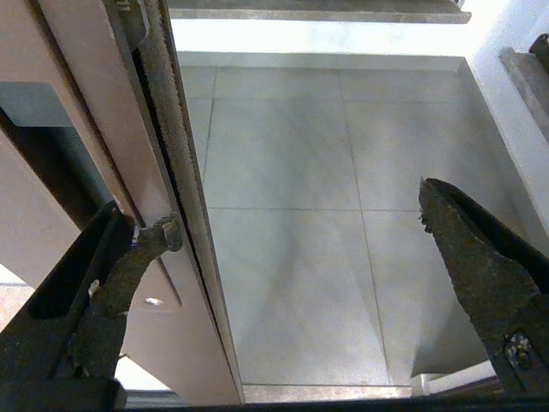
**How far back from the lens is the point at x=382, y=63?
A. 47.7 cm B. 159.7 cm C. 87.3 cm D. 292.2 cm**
B

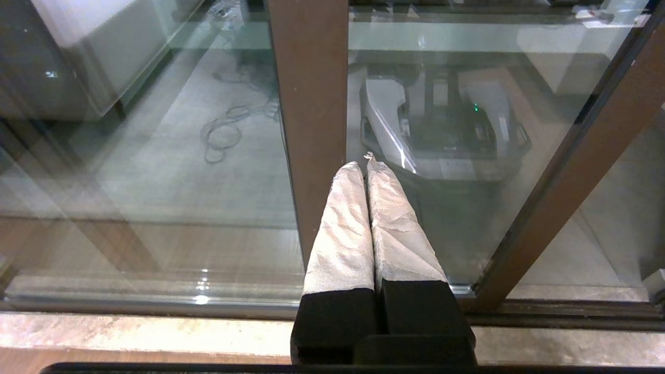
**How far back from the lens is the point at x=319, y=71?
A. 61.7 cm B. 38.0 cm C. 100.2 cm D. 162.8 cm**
B

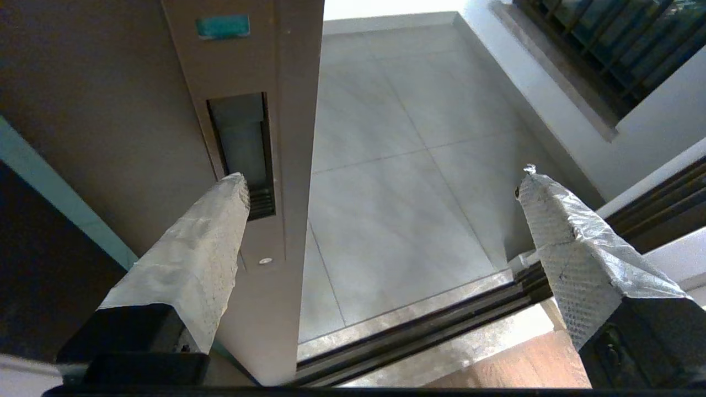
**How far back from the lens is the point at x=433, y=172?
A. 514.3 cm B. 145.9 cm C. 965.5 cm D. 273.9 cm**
B

